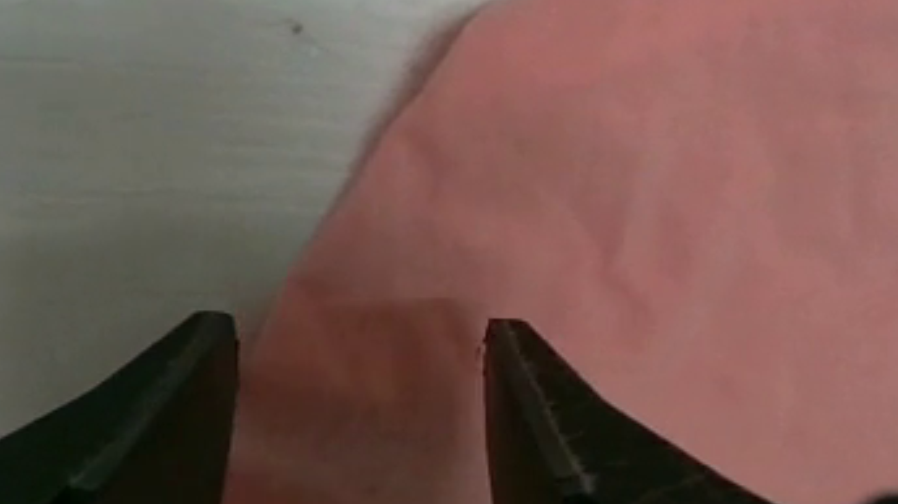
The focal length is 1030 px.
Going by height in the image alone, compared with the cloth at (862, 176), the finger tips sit lower.
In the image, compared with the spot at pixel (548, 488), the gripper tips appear higher.
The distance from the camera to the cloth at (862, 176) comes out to 6.9 in.
